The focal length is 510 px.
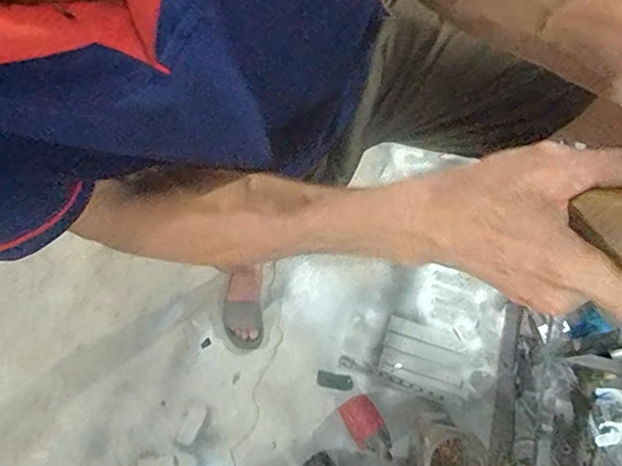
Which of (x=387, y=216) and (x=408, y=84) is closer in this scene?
(x=387, y=216)

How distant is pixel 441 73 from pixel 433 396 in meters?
1.076

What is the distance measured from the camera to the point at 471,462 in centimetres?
124.2

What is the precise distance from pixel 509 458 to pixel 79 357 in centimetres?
116.9

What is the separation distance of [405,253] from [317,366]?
1145mm

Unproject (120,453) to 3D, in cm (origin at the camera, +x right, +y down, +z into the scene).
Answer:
(-48.2, 56.0, 131.9)

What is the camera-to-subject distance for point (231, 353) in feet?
4.598

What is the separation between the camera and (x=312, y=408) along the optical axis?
1377 mm

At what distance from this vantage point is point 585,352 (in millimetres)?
1308

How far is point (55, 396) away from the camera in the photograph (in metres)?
1.375

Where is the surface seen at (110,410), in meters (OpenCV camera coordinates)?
(-0.522, 0.465, 1.361)

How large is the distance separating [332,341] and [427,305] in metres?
0.307

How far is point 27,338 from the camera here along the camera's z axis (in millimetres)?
1407

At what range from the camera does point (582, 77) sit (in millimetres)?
294

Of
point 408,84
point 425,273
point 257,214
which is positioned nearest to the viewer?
point 257,214

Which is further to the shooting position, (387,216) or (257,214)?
(257,214)

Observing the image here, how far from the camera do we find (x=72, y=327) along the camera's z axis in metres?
1.400

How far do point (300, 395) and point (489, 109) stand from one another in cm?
106.1

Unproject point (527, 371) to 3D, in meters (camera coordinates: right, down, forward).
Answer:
(0.590, 0.379, 1.375)

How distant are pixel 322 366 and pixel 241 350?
22.5cm

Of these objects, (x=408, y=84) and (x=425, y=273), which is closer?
(x=408, y=84)

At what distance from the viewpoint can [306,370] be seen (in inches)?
55.09

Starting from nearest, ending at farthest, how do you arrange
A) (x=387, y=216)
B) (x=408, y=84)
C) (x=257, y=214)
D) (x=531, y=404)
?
(x=387, y=216)
(x=257, y=214)
(x=408, y=84)
(x=531, y=404)
